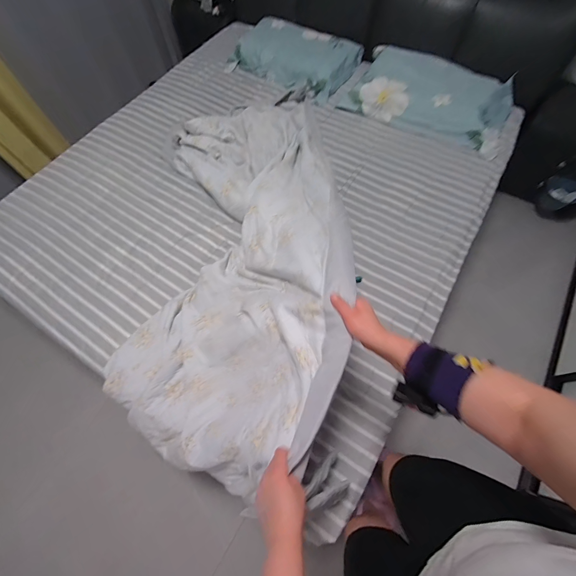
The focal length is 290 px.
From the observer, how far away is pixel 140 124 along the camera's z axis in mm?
1445

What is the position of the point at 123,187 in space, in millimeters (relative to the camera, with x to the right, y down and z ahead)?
(-718, -437, 1262)

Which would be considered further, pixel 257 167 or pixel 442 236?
pixel 257 167

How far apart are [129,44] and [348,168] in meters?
1.842

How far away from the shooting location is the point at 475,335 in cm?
150.0

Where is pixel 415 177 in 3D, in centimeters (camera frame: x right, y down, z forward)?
(54.7, -47.6, 124.5)

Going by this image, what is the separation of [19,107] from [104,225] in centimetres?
113.2

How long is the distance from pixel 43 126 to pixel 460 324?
2.649 meters

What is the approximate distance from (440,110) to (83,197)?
5.386 ft

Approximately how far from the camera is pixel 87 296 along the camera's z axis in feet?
3.410

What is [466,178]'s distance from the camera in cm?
123.3

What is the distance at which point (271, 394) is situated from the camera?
66.6cm

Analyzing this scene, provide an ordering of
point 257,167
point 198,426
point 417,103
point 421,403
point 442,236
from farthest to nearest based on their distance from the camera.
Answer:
point 417,103, point 257,167, point 442,236, point 198,426, point 421,403

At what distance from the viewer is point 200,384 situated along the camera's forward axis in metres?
0.853

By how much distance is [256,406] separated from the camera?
2.233 feet

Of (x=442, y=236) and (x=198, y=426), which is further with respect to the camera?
(x=442, y=236)

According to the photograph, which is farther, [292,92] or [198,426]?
[292,92]

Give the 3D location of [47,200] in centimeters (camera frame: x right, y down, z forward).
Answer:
(-101.5, -36.8, 122.2)

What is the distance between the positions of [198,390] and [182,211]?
725mm

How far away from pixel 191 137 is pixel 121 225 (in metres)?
0.495

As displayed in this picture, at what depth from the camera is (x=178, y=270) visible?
1078mm

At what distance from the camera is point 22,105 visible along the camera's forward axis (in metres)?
1.615

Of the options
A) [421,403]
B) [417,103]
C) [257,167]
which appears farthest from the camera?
[417,103]
